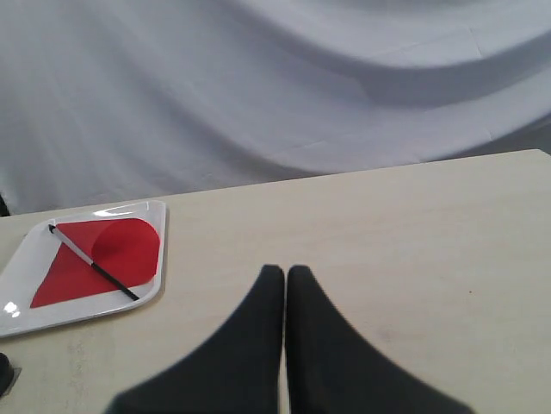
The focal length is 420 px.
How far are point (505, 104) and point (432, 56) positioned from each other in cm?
17.9

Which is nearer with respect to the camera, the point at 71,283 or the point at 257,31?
the point at 71,283

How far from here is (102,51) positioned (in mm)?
696

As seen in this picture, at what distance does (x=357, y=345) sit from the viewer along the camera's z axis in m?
0.077

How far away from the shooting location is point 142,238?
576mm

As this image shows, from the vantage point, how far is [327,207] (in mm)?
617

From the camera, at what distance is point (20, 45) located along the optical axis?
2.238ft

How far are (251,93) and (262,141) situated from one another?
88mm

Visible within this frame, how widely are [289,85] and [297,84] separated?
1.4 centimetres

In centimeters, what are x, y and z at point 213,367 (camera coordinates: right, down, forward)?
(-1.0, 2.8, 6.8)

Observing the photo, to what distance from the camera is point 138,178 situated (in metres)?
0.793

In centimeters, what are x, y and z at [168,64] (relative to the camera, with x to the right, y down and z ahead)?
(-17.7, -20.8, 71.1)

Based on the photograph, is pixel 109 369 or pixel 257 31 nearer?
pixel 109 369

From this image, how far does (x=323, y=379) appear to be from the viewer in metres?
0.064

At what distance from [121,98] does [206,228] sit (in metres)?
0.297

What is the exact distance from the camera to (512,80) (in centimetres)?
78.3

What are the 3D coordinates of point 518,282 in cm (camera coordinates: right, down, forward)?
(24.5, 9.4, 42.9)

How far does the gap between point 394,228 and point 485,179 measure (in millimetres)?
195

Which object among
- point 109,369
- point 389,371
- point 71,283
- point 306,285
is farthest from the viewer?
point 71,283

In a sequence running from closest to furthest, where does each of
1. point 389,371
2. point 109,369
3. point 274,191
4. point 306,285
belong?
point 389,371 < point 306,285 < point 109,369 < point 274,191

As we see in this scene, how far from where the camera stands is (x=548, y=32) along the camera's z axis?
2.463 feet

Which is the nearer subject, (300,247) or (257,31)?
(300,247)

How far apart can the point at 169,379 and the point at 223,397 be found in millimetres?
11
